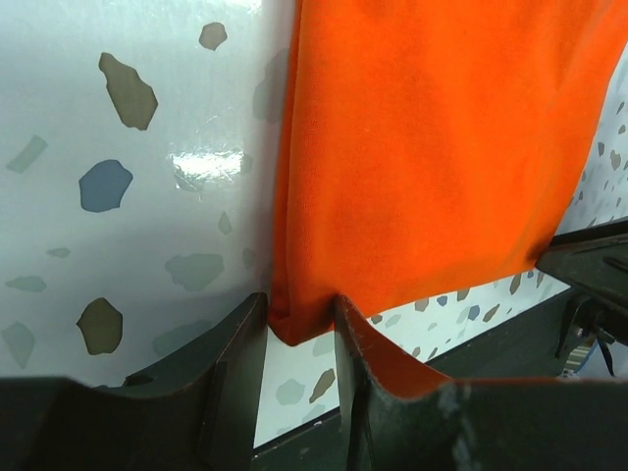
The straight-line distance between the gripper tips and the orange cloth located at (442, 118) is 3.6 inches.
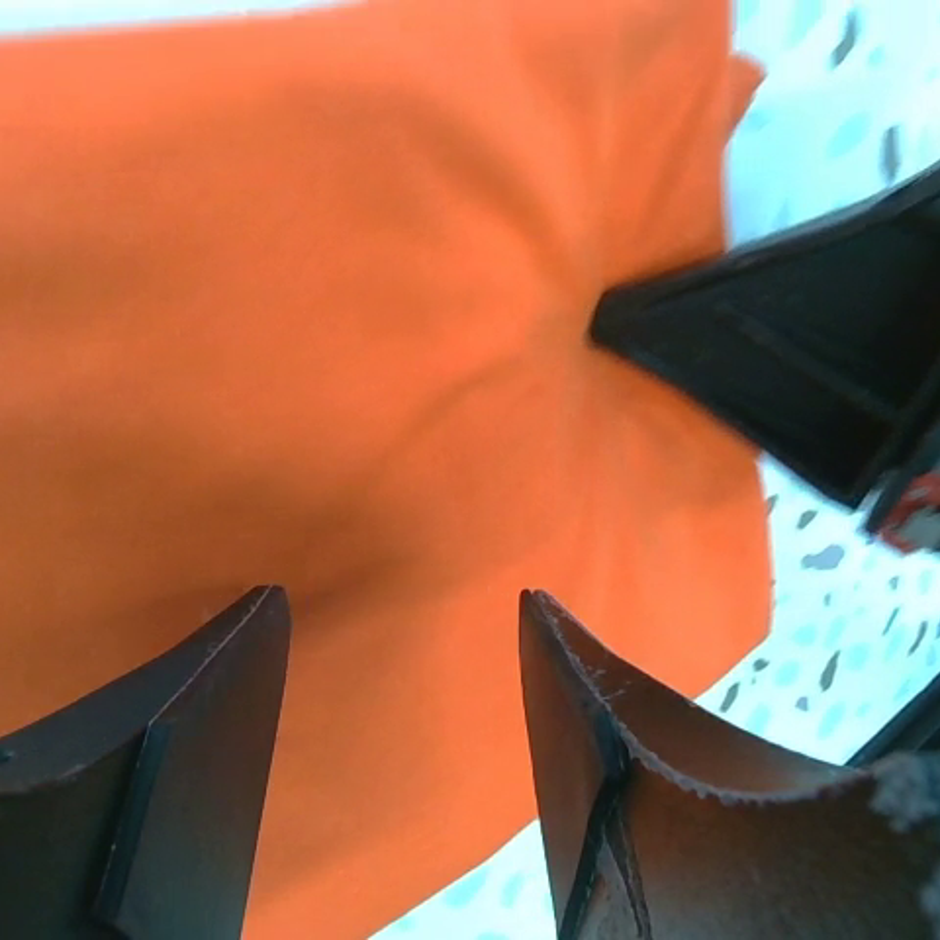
The straight-line distance between the gripper tips and the orange cloth located at (188, 314) is 2.6 inches.
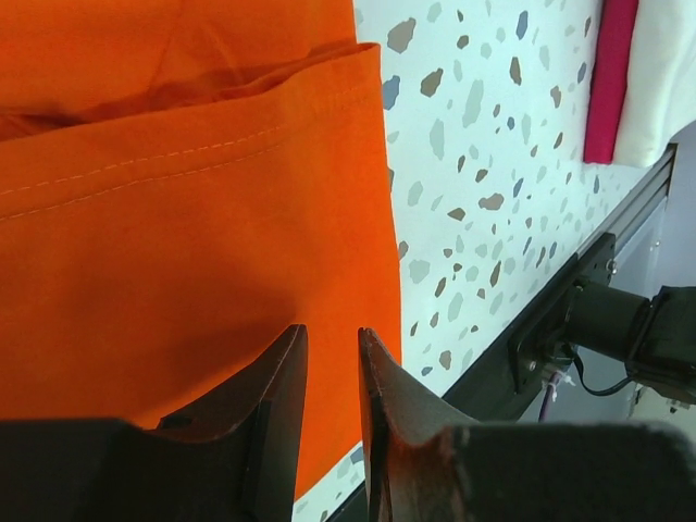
The straight-line distance between the gripper tips and the orange cloth located at (194, 185) is 2.6 inches.
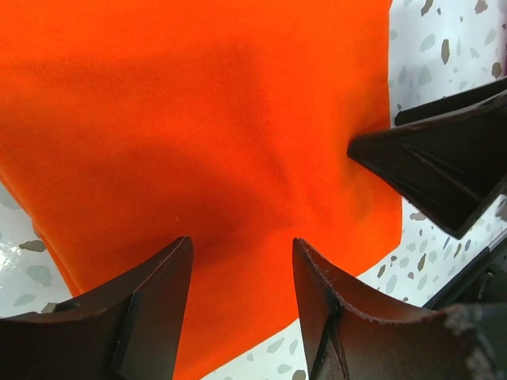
The straight-line distance between the gripper tips and the orange cloth located at (161, 120) is 2.7 inches.
